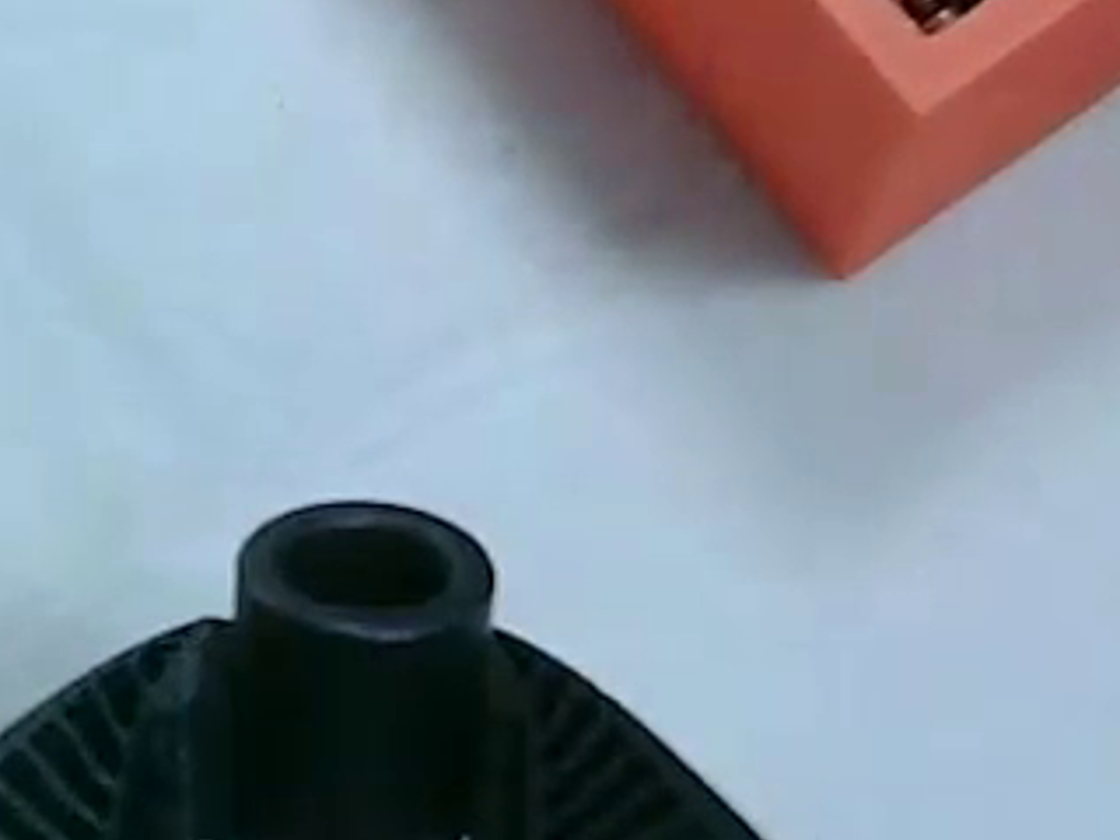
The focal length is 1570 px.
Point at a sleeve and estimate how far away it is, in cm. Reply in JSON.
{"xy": [358, 813], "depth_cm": 12.3}
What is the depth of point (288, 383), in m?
0.198
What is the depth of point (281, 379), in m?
0.198
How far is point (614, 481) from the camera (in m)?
0.190
